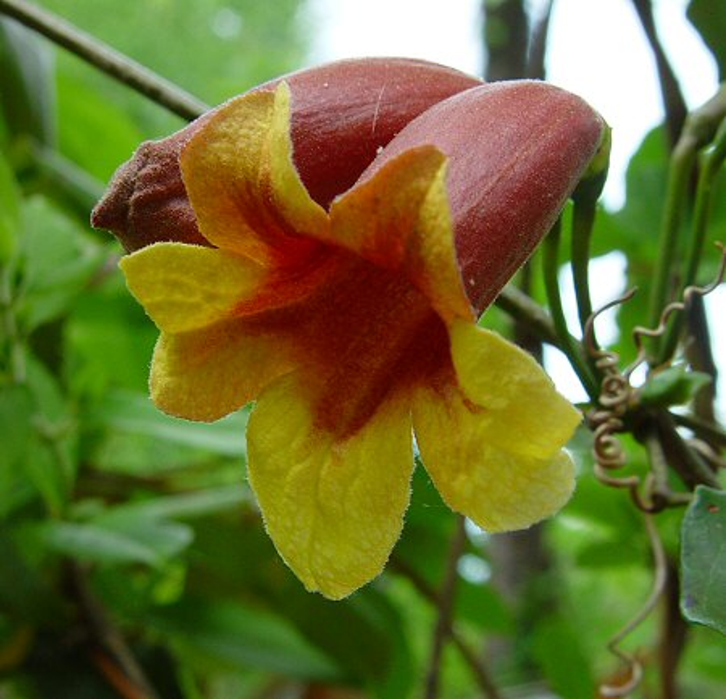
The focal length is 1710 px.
Q1. So how far is the flower bud near (315, 133) from the yellow petal near (329, 486)? (Unit: inches)
A1. around 1.3 in

Q2. So how far is pixel (484, 365) from the curled tendril near (609, 406)? (Unit: inches)
A2. around 1.4 in

Q3. So how far is the green leaf near (239, 638) from the green stem near (588, 226)? (Unit: inches)
A3. around 4.4 in

Q4. So how far is pixel (396, 112) from pixel (0, 439)? (Unit: inches)
A4. around 3.2 in

Q5. How much distance separates the camera from the green stem near (588, 226)? (Unit: inches)
A5. around 6.8 in

